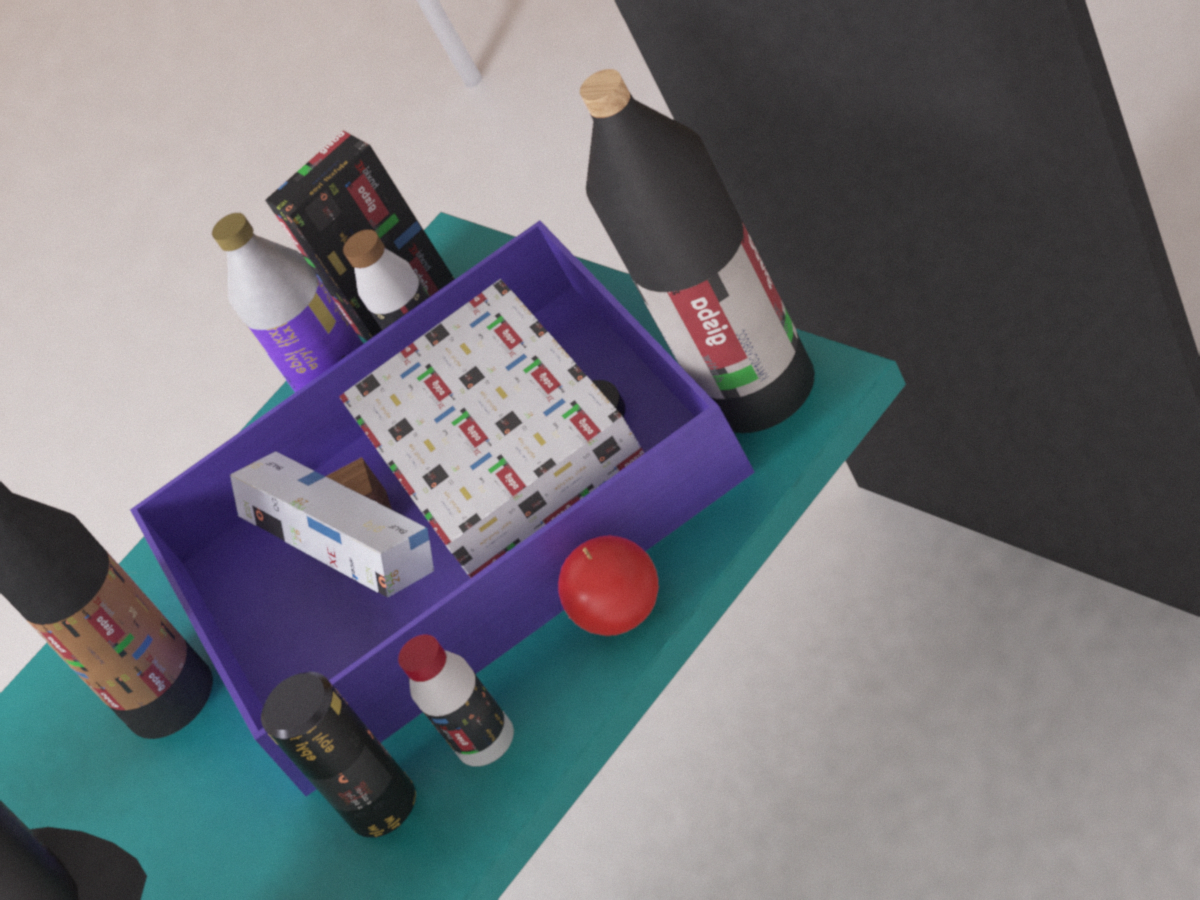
Please tell me the depth of the surface at (56,270) as seen from the camera.
Options: 11.7 feet | 5.8 feet
-> 11.7 feet
Need to know the nearer one: the surface at (347,495) or the surface at (815,285).
Options: the surface at (815,285) | the surface at (347,495)
-> the surface at (347,495)
What's the distance from my viewpoint to the bottle near (283,303)?
Options: 32.4 feet | 5.9 feet | 10.4 feet | 18.4 feet
-> 5.9 feet
Check: the box near (348,208) nearer than 12 feet to camera?
Options: No | Yes
-> Yes
